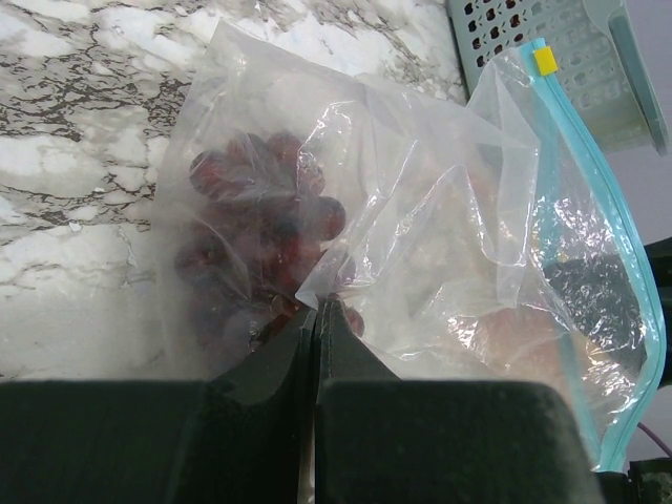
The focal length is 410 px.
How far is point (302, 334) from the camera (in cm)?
10.6
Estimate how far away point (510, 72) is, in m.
0.225
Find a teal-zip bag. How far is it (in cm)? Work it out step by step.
Location: (586, 249)
Opposite edges: (515, 48), (636, 423)
Apparent size = sqrt((636 - 515)^2 + (423 - 48)^2) = 394 px
True size: about 21.6 cm
Distance = focal length * true size / apparent size = 410 * 21.6 / 394 = 22.5 cm
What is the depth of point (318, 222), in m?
0.164
